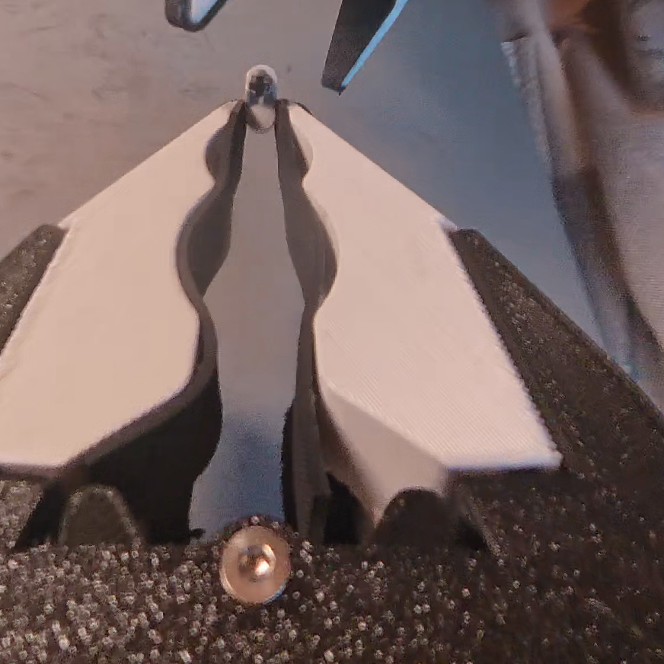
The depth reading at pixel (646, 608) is 6.4cm.
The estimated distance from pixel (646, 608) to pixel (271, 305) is 12.6cm.
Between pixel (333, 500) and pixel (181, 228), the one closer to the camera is pixel (181, 228).
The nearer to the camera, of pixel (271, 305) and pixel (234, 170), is pixel (234, 170).
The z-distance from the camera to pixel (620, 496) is 7.1cm.
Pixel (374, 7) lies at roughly 14.4cm from the camera.
